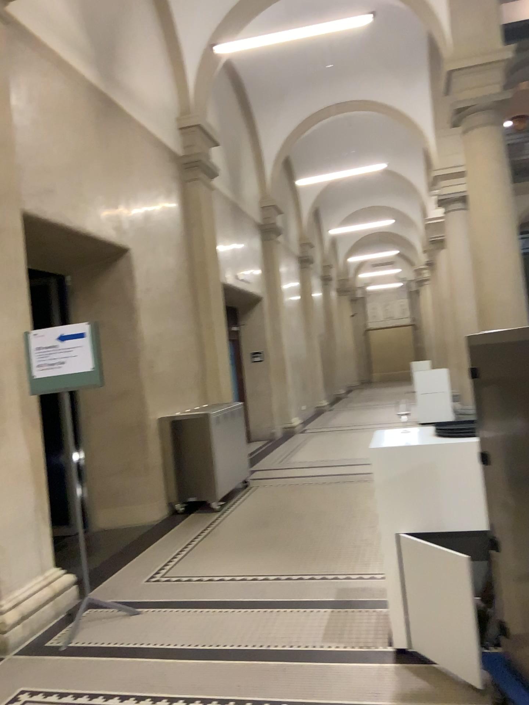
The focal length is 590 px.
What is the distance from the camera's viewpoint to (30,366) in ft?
12.3

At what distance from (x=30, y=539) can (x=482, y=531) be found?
2.69 meters

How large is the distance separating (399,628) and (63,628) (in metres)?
1.94

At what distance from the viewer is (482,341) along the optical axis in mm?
2135

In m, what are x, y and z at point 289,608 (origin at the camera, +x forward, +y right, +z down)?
(3.42, 0.14, 1.50)

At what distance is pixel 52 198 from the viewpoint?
450cm

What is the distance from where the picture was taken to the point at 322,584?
3732 millimetres

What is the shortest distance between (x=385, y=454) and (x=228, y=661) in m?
1.28

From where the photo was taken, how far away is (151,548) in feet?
15.8

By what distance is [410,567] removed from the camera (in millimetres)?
2721

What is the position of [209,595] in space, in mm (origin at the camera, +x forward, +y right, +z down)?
(3729, -356, 1552)

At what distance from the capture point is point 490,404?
2.13 metres

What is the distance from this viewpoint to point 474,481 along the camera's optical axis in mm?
2701

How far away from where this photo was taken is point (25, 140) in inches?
171

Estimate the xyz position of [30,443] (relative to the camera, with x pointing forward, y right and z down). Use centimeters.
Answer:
(375, -150, 59)

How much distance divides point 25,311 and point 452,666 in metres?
3.17

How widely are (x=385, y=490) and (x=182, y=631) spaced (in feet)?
4.77
